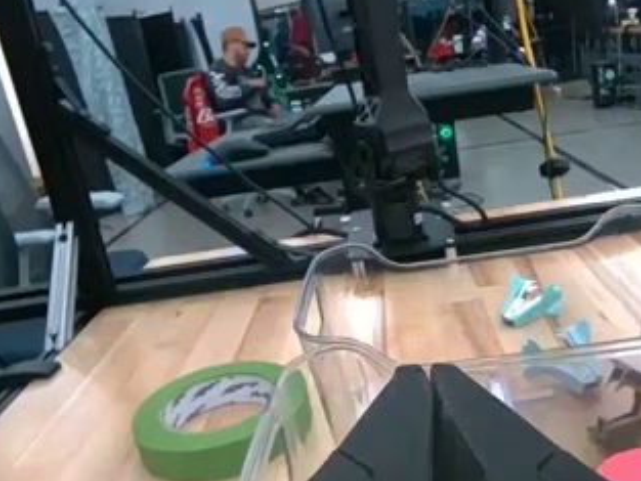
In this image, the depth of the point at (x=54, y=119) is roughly 72.1 centimeters.
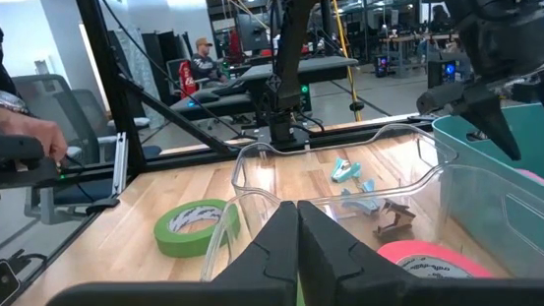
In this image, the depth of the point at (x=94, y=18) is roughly 63.6 centimeters.
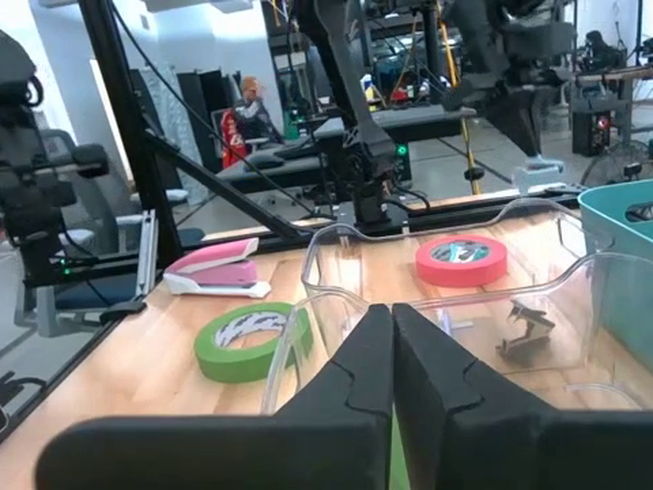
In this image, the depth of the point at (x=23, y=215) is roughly 70.6 centimeters.
